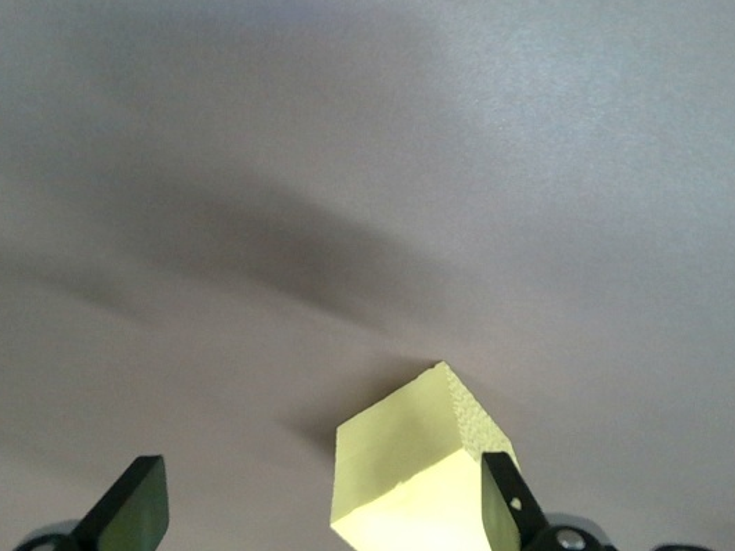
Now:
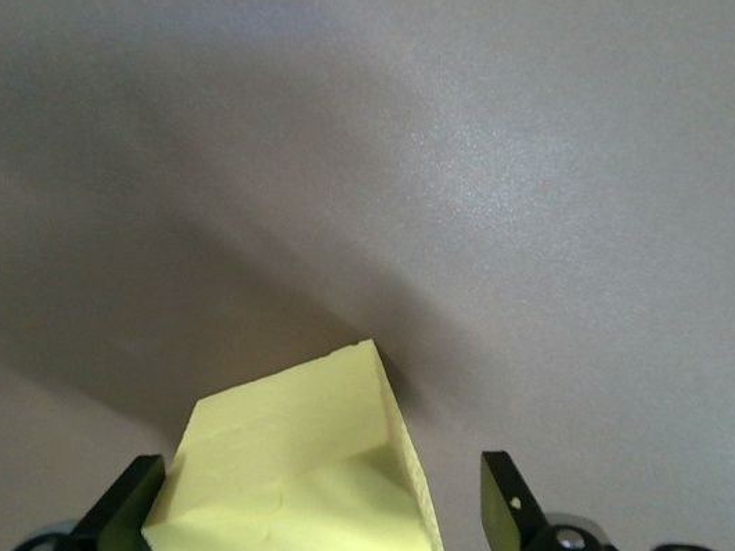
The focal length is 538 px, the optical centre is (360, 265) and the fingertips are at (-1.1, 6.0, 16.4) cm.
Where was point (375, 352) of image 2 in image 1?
[448, 371]
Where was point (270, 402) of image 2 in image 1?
[385, 423]
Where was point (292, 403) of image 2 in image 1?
[399, 422]
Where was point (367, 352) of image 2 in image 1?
[441, 373]
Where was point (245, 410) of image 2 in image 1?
[373, 430]
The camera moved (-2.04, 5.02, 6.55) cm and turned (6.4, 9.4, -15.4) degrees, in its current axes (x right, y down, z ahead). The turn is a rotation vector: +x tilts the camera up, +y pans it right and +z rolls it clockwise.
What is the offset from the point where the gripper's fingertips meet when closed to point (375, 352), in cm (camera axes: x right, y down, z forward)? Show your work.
Match in image 1: (448, 371)
Lens distortion: small
With the camera's turn undone = (448, 371) rotated by (-6.4, -9.4, 15.4) degrees = (321, 442)
Shift in y = 442 - 352 = 90 px
Pixels from centre = 442 - 265 = 177 px
Depth = (focal length * move down - pixels from centre * move ahead) / shift = (538 * 5.02 - 177 * 6.55) / 90 = (2700.76 - 1159.35) / 90 = 1541.41 / 90 = 17.1 cm
Right of the camera = (x - centre x) * depth / focal length = (375 - 360) * 17.1 / 538 = 0.5 cm
Down from the camera = (y - centre y) * depth / focal length = (352 - 265) * 17.1 / 538 = 2.8 cm
Offset = (right, down, depth) - fingertips = (0.5, 2.8, 17.1) - (-1.1, 6.0, 16.4) = (1.6, -3.2, 0.7) cm
Between the fingers? no
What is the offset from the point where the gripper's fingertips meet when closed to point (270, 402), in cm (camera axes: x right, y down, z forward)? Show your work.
Match in image 1: (385, 423)
Lens distortion: small
With the camera's turn undone = (385, 423) rotated by (-6.4, -9.4, 15.4) degrees = (243, 482)
Shift in y = 482 - 402 = 80 px
Pixels from centre = 482 - 265 = 217 px
Depth = (focal length * move down - pixels from centre * move ahead) / shift = (538 * 5.02 - 217 * 6.55) / 80 = (2700.76 - 1421.35) / 80 = 1279.41 / 80 = 16.0 cm
Right of the camera = (x - centre x) * depth / focal length = (270 - 360) * 16.0 / 538 = -2.7 cm
Down from the camera = (y - centre y) * depth / focal length = (402 - 265) * 16.0 / 538 = 4.1 cm
Offset = (right, down, depth) - fingertips = (-2.7, 4.1, 16.0) - (-1.1, 6.0, 16.4) = (-1.6, -1.9, -0.4) cm
Between the fingers? no
